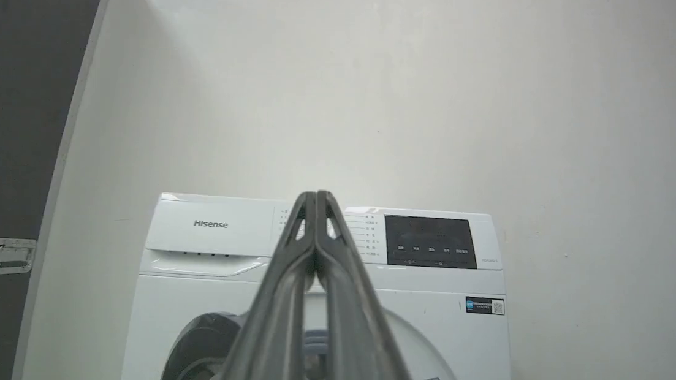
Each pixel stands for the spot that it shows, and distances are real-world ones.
distance from pixel 371,216 to pixel 477,56 is roughly 1022 mm
The range from the camera to pixel 501,315 is 492 mm.
Comparing how far pixel 559,255 and pixel 371,216 are from the camera, the farther is pixel 559,255.
Pixel 482,131 sits 1145 mm from the camera.
Between pixel 195,112 and pixel 477,56, the object deeper in the scene is pixel 477,56.
The real-world distance between pixel 558,92 and pixel 195,112 is approximately 1416 mm.
The camera sees pixel 558,92 at a depth of 1211 mm.
